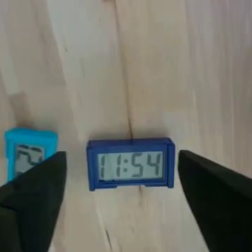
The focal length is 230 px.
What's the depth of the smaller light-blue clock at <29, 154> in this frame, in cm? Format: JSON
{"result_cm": 16.5}

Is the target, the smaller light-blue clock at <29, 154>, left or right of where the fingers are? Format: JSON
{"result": "left"}

